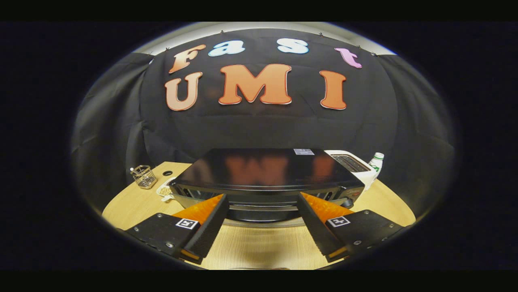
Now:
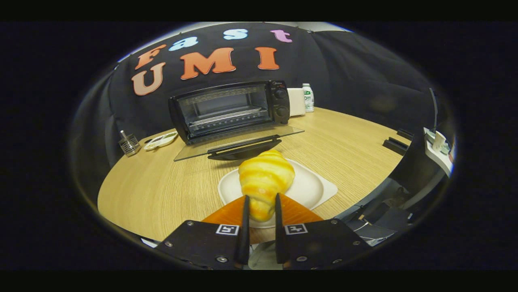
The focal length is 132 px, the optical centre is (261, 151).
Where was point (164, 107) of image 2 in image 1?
[196, 134]
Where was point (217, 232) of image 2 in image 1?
on the gripper
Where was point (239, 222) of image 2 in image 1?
on the gripper
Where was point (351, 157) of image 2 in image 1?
out of view
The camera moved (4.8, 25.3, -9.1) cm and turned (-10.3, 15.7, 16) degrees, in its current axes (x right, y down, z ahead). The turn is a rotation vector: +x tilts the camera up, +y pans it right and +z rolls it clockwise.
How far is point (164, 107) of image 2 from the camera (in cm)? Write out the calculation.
Same point in image 1: (196, 134)
Lens distortion: too large to triangulate
Estimated depth: about 67.6 cm
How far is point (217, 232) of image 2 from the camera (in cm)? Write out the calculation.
Same point in image 1: it moves with the camera, so can't triangulate
Estimated depth: about 6.7 cm
